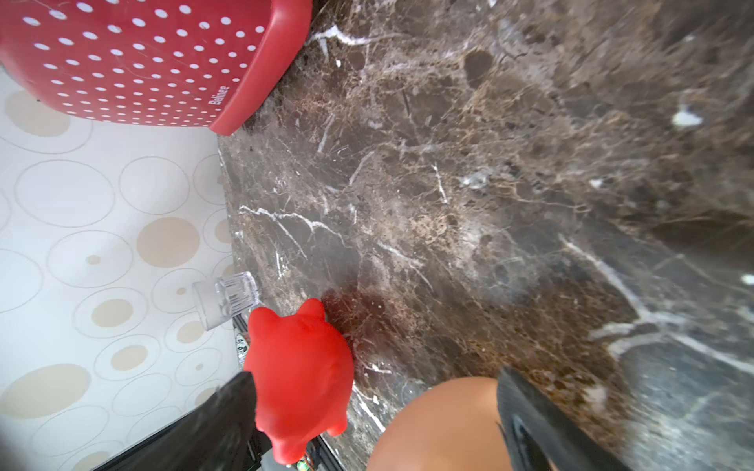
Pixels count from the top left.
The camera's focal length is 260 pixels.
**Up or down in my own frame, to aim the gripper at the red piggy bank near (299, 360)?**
In the gripper frame, the vertical direction toward the red piggy bank near (299, 360) is down.

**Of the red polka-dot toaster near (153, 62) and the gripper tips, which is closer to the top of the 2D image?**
The red polka-dot toaster near (153, 62) is nearer the top of the 2D image than the gripper tips.

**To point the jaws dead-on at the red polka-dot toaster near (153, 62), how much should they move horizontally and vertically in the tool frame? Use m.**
Aligning the claw with the red polka-dot toaster near (153, 62) in the gripper's frame takes 0.178 metres to the left and 0.108 metres up.

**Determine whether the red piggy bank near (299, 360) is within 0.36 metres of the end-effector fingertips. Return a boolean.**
True

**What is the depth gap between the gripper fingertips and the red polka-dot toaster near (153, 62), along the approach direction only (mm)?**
About 178 millimetres, forward only.

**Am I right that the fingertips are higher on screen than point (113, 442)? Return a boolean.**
True.

